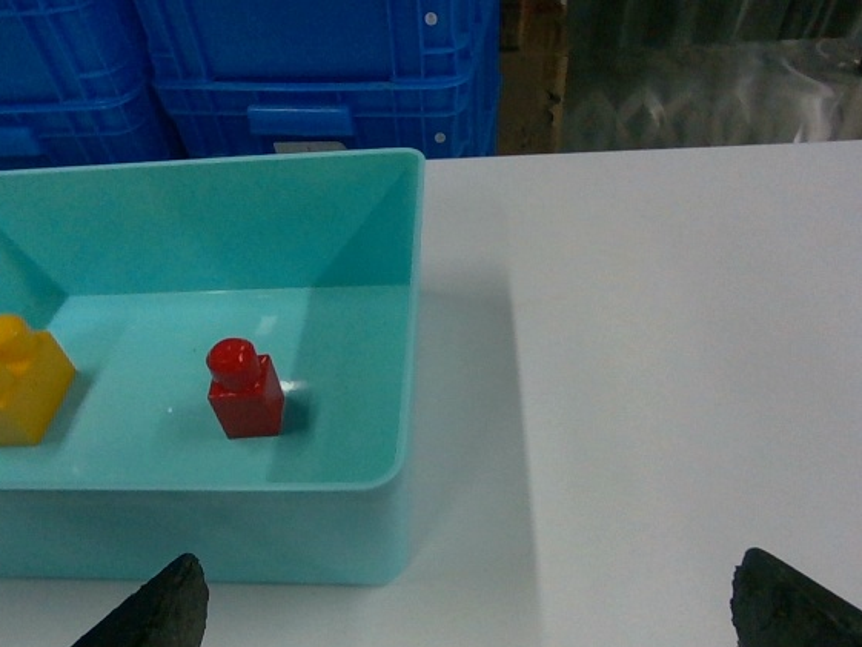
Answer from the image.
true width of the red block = 3.8 centimeters
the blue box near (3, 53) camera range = 57.5 centimeters
